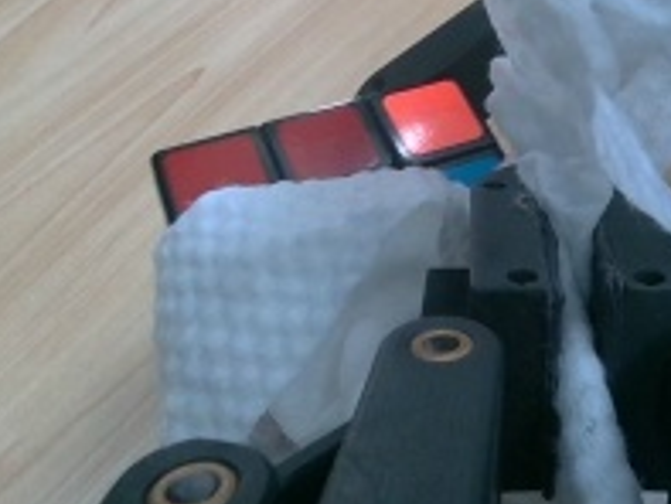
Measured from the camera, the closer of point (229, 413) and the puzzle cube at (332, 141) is point (229, 413).
